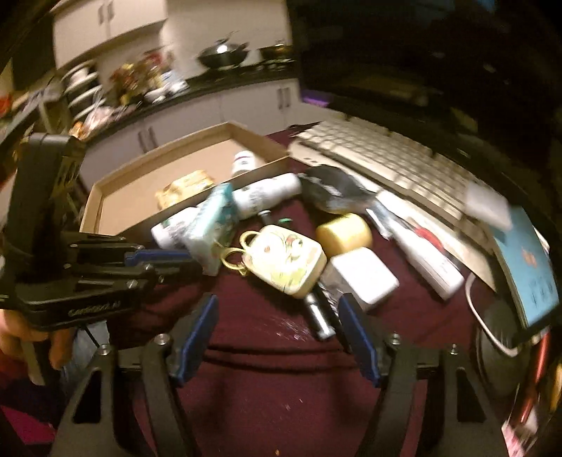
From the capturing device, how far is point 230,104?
93.2cm

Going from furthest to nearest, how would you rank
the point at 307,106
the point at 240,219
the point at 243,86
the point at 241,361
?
the point at 307,106
the point at 243,86
the point at 240,219
the point at 241,361

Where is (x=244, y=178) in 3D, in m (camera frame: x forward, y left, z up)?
(0.251, 0.040, 0.071)

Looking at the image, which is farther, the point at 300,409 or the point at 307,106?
the point at 307,106

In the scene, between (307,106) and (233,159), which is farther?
(307,106)

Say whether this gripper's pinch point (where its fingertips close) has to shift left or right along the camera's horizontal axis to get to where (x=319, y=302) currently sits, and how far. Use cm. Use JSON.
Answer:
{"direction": "right", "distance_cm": 3.1}

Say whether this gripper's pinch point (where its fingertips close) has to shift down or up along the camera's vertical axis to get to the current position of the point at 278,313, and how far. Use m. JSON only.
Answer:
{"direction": "down", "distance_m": 0.026}

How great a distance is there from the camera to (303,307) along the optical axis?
0.168m

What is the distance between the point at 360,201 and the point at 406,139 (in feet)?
0.695

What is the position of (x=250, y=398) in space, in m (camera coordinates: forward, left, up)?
(0.125, 0.020, -0.116)

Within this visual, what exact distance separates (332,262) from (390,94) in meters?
0.304

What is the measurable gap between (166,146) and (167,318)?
1.052 ft

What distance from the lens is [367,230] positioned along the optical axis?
0.597 ft

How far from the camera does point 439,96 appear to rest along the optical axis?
195 millimetres

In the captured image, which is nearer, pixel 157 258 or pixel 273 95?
pixel 157 258

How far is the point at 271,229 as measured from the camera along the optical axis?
184 millimetres

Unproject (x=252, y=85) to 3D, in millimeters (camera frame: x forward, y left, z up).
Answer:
(918, 137, 795)

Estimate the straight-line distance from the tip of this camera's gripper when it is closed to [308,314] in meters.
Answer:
0.046

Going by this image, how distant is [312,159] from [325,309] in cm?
24.0

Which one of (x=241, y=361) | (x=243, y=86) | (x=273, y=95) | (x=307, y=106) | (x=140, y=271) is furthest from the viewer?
(x=307, y=106)

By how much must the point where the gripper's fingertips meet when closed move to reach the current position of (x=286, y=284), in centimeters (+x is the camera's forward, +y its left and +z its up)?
(2.7, -0.5, 0.3)

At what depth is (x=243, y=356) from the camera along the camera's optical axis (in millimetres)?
148

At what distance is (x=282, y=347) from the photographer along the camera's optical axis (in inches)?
5.97

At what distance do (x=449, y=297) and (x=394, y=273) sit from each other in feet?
0.225

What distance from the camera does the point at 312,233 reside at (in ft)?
0.749

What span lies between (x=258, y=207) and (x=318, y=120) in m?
1.360

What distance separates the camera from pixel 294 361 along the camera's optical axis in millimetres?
143
